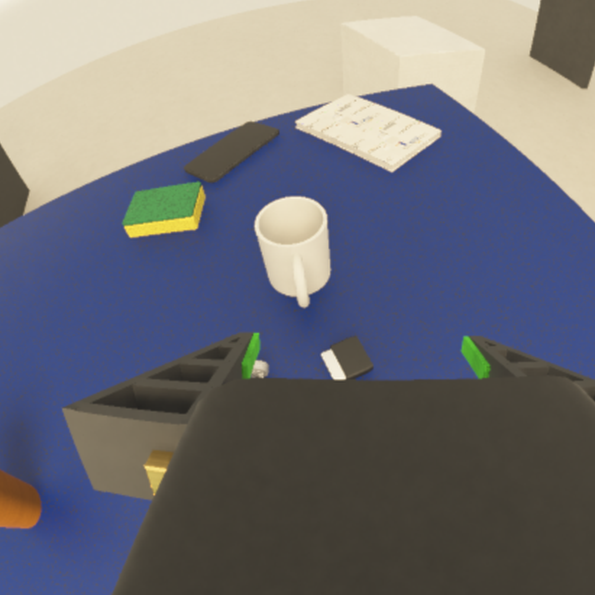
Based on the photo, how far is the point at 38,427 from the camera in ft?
1.14

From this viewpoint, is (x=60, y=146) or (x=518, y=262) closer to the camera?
(x=518, y=262)

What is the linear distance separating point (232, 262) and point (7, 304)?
343 millimetres

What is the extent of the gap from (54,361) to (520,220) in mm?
590

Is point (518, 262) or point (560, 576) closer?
point (560, 576)

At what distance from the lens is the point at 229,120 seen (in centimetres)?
204.2

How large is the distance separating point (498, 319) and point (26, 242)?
0.67 metres

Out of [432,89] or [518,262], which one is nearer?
[518,262]

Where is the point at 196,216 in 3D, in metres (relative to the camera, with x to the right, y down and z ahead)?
(-0.128, -0.101, 0.476)

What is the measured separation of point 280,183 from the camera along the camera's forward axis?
51.5 centimetres

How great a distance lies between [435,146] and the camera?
0.53 meters

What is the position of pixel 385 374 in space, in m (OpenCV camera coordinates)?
(0.080, 0.070, 0.345)

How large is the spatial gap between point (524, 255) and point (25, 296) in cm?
64.9

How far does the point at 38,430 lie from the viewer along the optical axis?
1.135 feet

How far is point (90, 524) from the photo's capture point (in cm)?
28.8

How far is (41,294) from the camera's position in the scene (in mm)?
457

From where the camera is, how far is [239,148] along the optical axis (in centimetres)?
56.3
